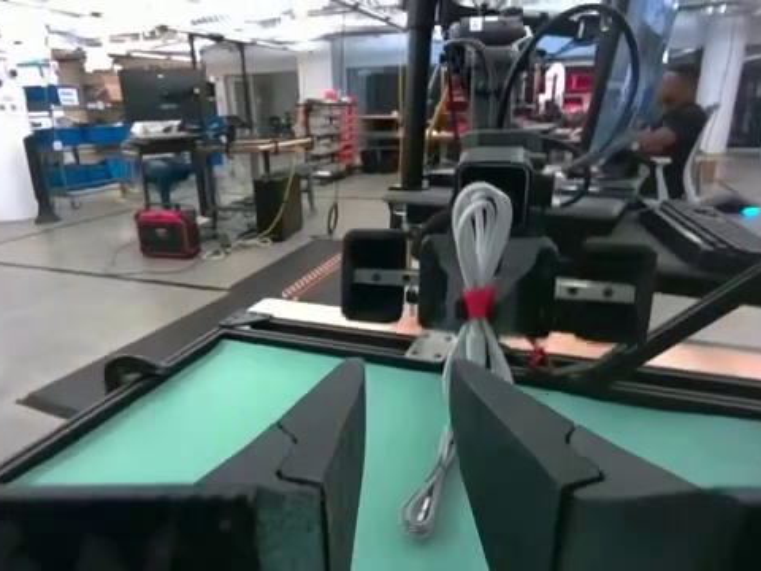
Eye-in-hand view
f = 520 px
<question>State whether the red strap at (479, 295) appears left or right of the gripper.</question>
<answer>right</answer>
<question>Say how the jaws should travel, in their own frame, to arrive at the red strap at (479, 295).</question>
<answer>47 millimetres right, then 35 millimetres down, then 144 millimetres forward</answer>
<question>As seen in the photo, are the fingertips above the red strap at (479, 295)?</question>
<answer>nope</answer>
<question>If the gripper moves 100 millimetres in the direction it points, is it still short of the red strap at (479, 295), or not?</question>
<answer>yep</answer>
